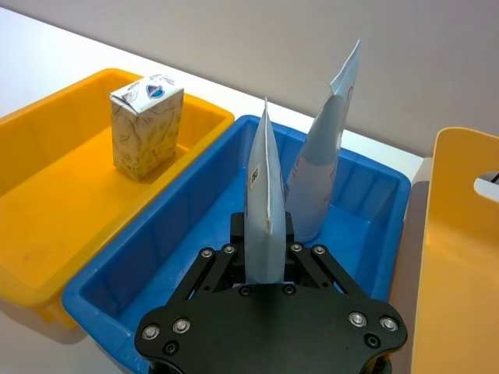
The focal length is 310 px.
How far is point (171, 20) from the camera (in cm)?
47.5
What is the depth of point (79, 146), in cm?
33.4
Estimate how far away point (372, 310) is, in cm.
10.6
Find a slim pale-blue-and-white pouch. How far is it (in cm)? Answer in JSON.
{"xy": [263, 211], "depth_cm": 13.5}
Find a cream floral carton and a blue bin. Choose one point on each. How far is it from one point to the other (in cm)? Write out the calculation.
Cream floral carton: at (145, 125), depth ≈ 25.6 cm
Blue bin: at (179, 234), depth ≈ 25.7 cm
Offset in the image plane ≈ 9.6 cm
Depth offset = 25.7 - 25.6 = 0.1 cm
Straight-line distance = √(offset in the image plane² + depth offset²) = √(9.6² + 0.1²) = 9.6 cm
